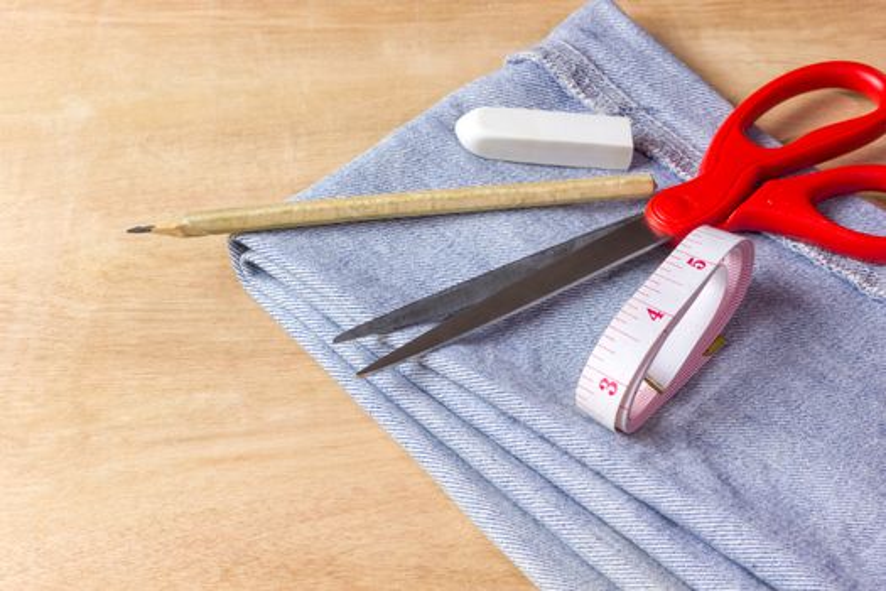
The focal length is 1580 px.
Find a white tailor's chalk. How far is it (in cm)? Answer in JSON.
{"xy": [547, 137], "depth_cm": 53.8}
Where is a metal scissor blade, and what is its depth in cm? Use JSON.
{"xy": [534, 287], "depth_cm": 49.7}
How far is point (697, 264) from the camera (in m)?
0.483
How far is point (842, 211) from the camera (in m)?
0.532
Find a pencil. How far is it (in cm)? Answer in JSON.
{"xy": [400, 205], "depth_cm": 52.2}
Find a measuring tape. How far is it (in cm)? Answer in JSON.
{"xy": [665, 330], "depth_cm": 46.7}
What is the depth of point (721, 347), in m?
0.497
